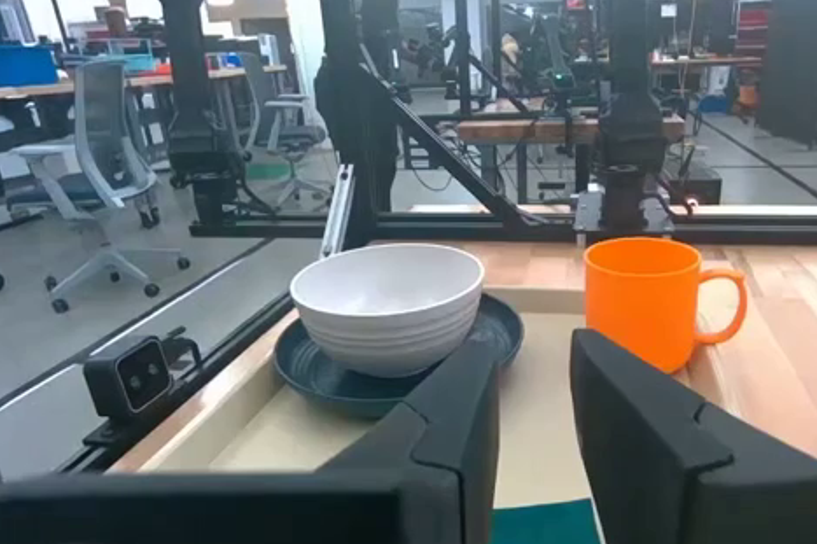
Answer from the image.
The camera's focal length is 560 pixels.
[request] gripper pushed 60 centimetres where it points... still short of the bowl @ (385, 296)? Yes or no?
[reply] No
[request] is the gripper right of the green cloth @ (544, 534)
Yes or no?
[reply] No
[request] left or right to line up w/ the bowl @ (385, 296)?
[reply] Left
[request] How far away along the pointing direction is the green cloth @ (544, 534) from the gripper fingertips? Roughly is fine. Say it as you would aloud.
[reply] Thirteen centimetres
